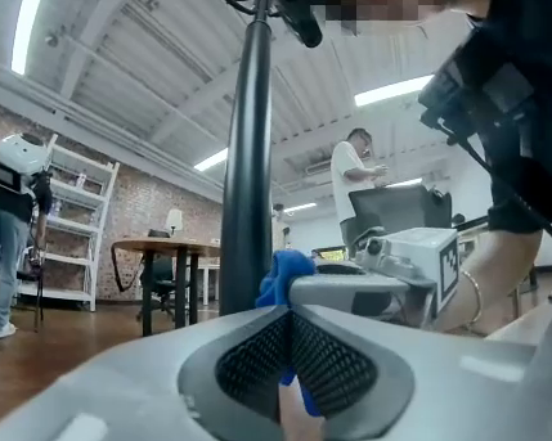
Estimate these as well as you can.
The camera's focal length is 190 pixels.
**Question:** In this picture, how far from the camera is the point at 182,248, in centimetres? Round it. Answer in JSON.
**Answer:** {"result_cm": 129}

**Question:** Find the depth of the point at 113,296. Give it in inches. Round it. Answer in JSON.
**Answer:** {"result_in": 94}

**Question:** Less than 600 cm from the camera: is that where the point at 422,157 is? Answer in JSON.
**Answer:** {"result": true}

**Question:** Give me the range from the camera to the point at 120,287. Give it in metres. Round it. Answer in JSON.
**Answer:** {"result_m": 1.31}

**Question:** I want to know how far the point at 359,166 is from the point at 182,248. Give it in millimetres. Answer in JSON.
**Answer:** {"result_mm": 1381}

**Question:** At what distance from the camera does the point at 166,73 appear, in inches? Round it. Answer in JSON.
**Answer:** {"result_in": 77}

